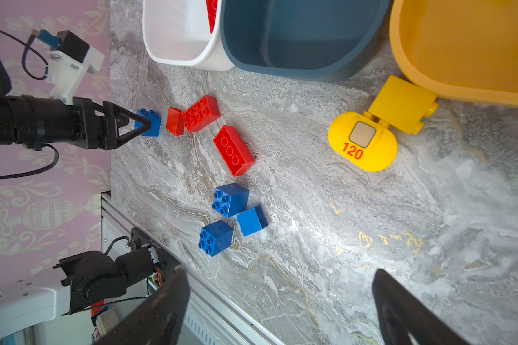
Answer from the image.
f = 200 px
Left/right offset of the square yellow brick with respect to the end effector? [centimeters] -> Roughly 10.5 cm right.
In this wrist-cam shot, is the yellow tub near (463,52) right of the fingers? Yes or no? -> yes
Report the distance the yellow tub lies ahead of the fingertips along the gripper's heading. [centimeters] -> 12.0 cm in the pointing direction.
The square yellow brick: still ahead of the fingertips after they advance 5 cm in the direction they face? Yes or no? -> yes
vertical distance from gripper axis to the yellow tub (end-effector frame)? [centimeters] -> Move 9.6 cm up.
